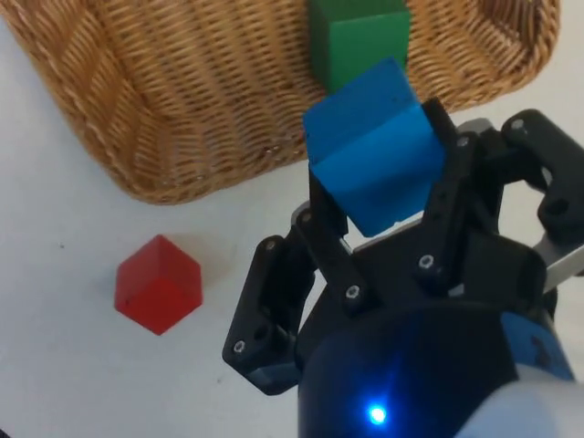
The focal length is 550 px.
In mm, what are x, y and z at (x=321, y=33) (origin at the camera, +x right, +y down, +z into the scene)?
(17, -117, 332)

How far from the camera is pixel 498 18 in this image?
1.199 feet

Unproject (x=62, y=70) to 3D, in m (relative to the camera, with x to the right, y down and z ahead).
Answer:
(-0.127, -0.087, 0.309)

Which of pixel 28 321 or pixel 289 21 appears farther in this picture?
pixel 28 321

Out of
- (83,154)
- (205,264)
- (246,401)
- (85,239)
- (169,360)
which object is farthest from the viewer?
(246,401)

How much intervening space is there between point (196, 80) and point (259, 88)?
4.3cm

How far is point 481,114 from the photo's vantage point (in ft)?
1.453

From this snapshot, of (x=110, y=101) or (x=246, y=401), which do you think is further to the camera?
(x=246, y=401)

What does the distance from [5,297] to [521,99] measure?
451 millimetres

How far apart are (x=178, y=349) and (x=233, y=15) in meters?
0.325

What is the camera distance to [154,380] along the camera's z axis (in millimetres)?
565

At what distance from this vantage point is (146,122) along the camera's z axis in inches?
14.83

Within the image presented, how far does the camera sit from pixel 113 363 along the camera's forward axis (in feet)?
1.769

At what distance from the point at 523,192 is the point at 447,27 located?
0.617 ft

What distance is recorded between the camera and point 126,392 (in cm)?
56.8

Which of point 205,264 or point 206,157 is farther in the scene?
point 205,264

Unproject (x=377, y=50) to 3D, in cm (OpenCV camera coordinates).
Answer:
(4.9, -10.4, 32.6)

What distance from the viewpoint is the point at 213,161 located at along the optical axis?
0.373 metres

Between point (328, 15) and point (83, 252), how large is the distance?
27.4cm

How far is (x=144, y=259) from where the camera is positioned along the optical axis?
448 millimetres

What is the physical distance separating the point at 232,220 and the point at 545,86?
10.65 inches

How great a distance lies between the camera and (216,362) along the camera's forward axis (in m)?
0.565

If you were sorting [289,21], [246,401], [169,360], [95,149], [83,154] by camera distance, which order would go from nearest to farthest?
[95,149], [289,21], [83,154], [169,360], [246,401]
